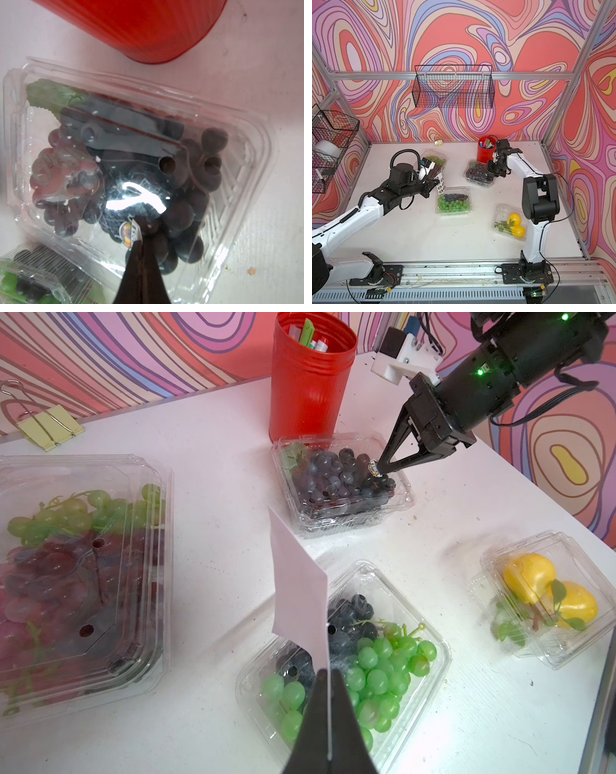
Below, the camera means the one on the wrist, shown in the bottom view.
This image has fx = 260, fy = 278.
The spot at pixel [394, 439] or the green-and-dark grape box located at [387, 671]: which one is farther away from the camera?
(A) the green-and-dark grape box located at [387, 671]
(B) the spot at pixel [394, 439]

(B) the spot at pixel [394, 439]

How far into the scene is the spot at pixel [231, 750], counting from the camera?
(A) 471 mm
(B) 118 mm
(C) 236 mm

(C) 236 mm

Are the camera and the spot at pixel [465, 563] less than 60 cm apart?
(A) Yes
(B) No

(A) Yes

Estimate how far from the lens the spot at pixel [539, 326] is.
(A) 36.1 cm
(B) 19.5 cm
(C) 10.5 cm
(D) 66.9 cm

(B) 19.5 cm

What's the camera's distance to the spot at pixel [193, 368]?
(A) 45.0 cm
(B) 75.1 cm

(A) 45.0 cm

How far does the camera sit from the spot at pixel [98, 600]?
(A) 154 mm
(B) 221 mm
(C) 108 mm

(B) 221 mm

